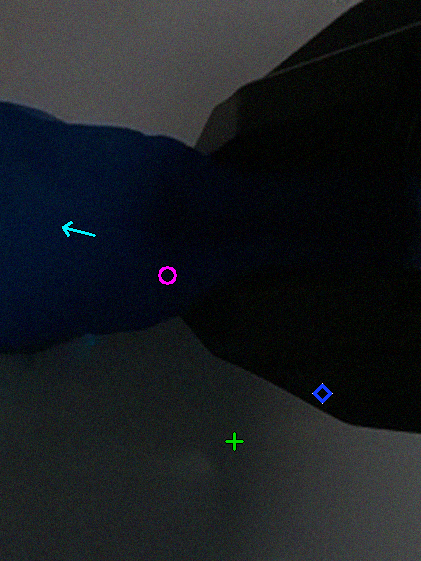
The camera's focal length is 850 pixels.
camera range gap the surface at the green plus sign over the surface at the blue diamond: 7 cm
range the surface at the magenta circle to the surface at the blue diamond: 3 cm
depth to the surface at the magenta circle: 12 cm
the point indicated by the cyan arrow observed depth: 12 cm
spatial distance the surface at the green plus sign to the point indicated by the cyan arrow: 7 cm
